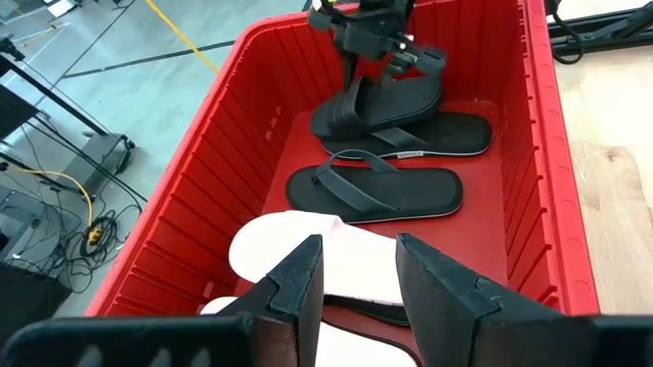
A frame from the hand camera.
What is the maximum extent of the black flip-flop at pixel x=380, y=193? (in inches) Roughly 11.5 inches
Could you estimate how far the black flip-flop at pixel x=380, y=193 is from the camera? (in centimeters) Roughly 53.2 centimeters
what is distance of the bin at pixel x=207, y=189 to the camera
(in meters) Roughly 0.481 meters
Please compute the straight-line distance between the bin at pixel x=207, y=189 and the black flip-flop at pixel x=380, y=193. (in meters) Roughly 0.264 meters
